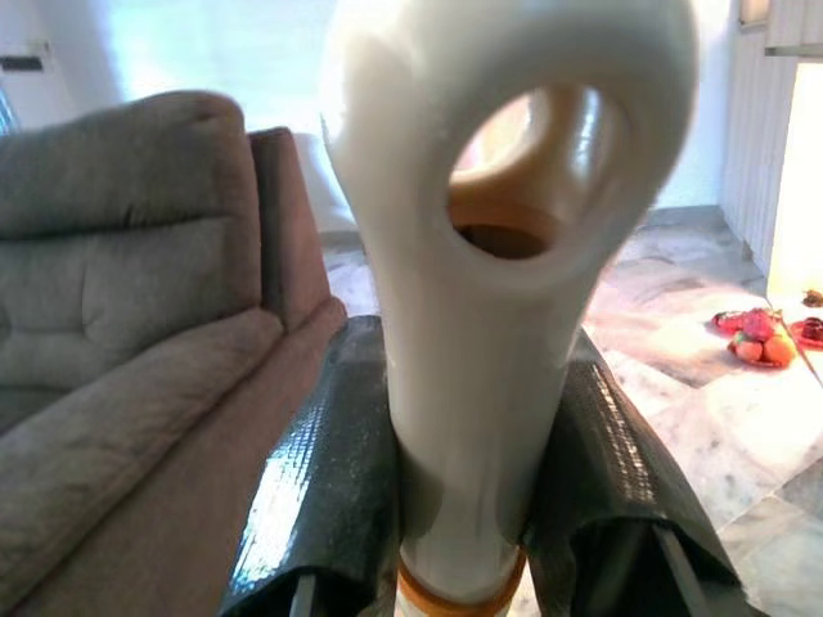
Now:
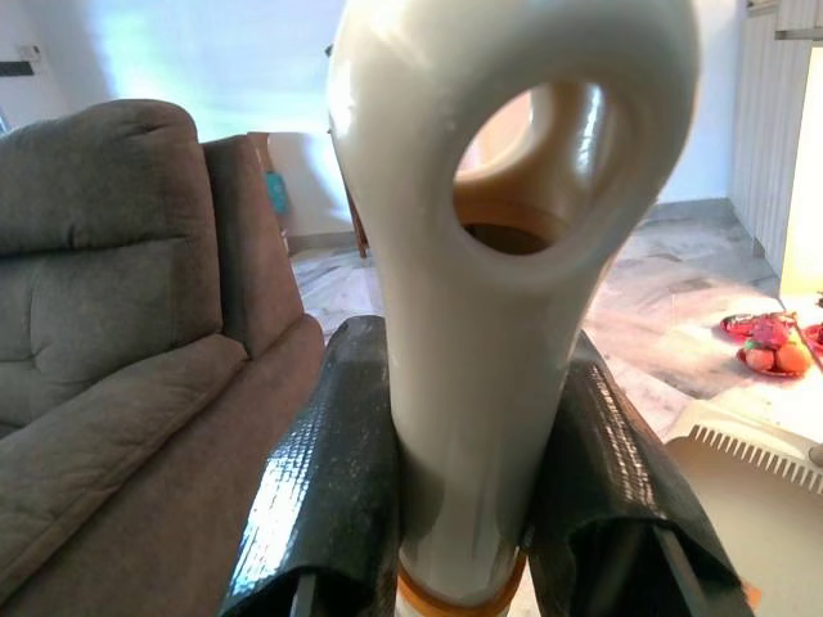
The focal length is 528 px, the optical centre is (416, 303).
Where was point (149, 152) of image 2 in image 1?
[206, 138]
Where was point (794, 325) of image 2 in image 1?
[780, 321]
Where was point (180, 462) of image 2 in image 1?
[229, 420]
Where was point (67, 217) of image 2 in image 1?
[127, 196]
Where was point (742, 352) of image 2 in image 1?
[733, 345]
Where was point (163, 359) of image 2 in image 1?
[213, 327]
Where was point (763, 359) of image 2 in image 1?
[752, 350]
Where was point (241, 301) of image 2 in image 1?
[279, 279]
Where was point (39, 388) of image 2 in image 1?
[90, 356]
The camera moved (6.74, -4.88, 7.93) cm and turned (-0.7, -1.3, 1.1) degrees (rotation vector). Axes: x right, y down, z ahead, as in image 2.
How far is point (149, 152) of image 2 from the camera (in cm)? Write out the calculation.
In image 1: (206, 138)
Lens distortion: small
Without the rotation = (206, 138) rotated by (0.7, 1.3, -1.1) degrees = (216, 136)
Parallax in x = 216 − 149 = 67 px
Pixels from centre = 216 − 416 = -200 px
Depth = (focal length × move right − pixels from centre × move ahead) / parallax = (528 × 6.74 − (-200) × 7.93) / 67 = (3558.72 − (-1586)) / 67 = 5144.72 / 67 = 76.8 cm
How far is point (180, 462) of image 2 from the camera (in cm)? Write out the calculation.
In image 1: (229, 420)
Lens distortion: small
Without the rotation = (229, 420) rotated by (0.7, 1.3, -1.1) degrees = (245, 416)
Parallax in x = 245 − 180 = 65 px
Pixels from centre = 245 − 416 = -171 px
Depth = (focal length × move right − pixels from centre × move ahead) / parallax = (528 × 6.74 − (-171) × 7.93) / 65 = (3558.72 − (-1356.03)) / 65 = 4914.75 / 65 = 75.6 cm
